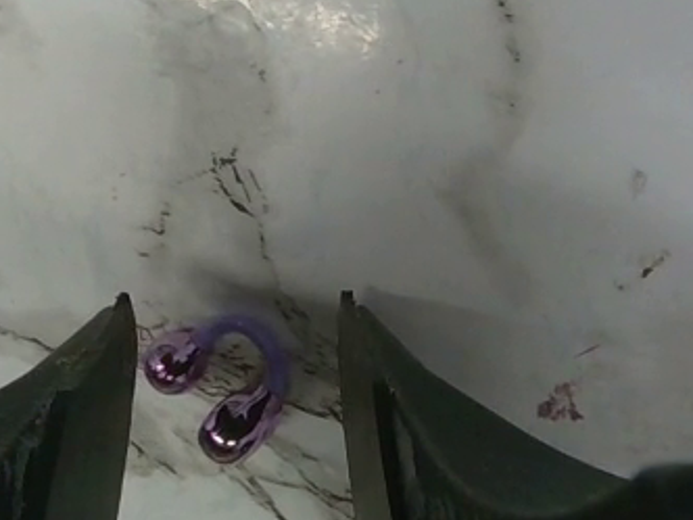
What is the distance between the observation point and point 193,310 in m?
0.16

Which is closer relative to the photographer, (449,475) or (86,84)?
(449,475)

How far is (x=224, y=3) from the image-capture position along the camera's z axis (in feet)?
0.44

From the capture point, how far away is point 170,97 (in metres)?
0.14

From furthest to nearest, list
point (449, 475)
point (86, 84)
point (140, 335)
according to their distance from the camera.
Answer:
point (140, 335)
point (86, 84)
point (449, 475)

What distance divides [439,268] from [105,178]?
67 mm

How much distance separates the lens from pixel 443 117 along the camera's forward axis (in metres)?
0.13

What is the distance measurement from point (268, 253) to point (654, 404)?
0.07m

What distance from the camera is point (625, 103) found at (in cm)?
12.1

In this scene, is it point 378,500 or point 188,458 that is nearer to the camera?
point 378,500

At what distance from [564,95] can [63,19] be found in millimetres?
89

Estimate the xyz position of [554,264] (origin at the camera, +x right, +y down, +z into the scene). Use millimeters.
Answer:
(33, 0, 136)

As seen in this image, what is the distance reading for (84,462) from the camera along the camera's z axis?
0.11 m

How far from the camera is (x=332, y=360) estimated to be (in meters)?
0.16

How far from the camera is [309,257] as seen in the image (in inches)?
5.91

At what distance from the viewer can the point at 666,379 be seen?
0.454 ft

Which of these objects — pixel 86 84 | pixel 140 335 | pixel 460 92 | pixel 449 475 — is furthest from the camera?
pixel 140 335

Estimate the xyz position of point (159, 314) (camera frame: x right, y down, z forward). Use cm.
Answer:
(-3.9, 1.1, 16.8)

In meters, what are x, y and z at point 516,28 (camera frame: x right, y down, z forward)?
(0.025, -0.034, 0.120)

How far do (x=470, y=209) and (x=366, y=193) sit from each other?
1.8 centimetres

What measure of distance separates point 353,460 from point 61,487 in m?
0.05

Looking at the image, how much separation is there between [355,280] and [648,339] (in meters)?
0.05
